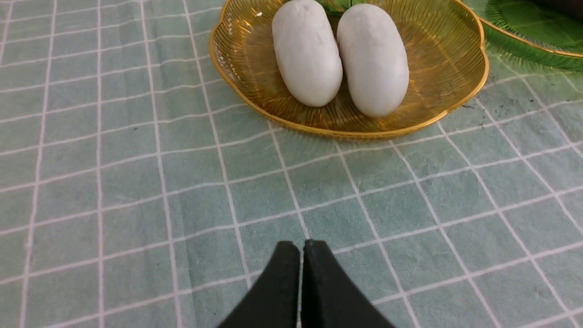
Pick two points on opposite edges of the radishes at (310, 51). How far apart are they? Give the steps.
True size ≈ 5.2 cm
Endpoints: (276, 60), (337, 45)
Size in the image = √((337 − 276)² + (60 − 45)²) = 63 px
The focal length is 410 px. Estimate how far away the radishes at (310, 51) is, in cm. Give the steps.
Distance from the camera = focal length × true size / size in the image = 410 × 5.2 / 63 = 33.8 cm
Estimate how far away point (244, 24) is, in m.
0.413
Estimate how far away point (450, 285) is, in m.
0.272
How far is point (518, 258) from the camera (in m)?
0.284
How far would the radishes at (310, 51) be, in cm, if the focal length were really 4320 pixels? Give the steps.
Distance from the camera = focal length × true size / size in the image = 4320 × 5.2 / 63 = 356.6 cm
